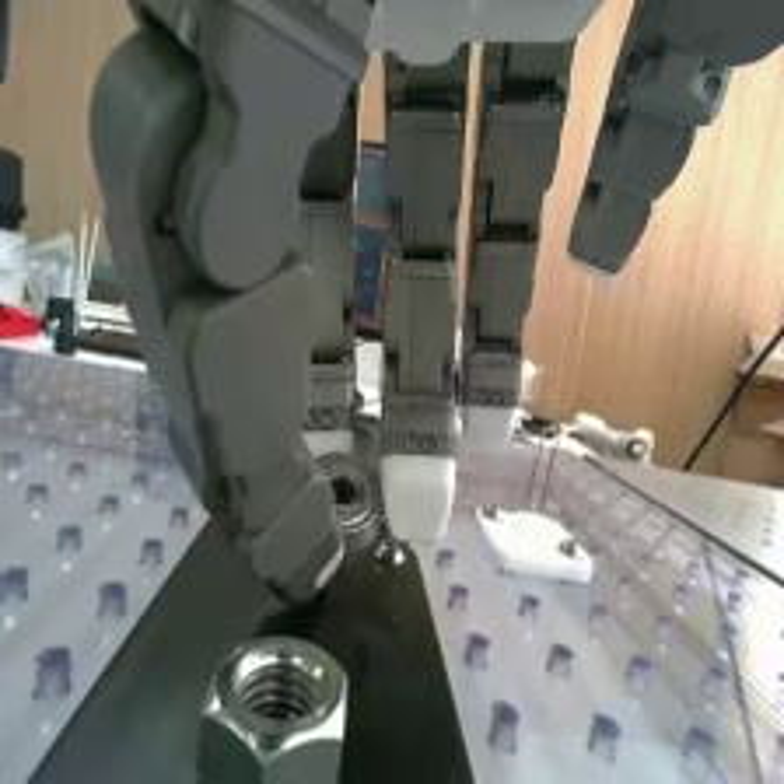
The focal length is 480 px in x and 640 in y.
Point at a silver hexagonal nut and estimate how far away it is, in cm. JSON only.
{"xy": [295, 691], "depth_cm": 6.9}
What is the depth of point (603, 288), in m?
2.673
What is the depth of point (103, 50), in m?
2.398
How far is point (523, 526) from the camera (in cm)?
19.8
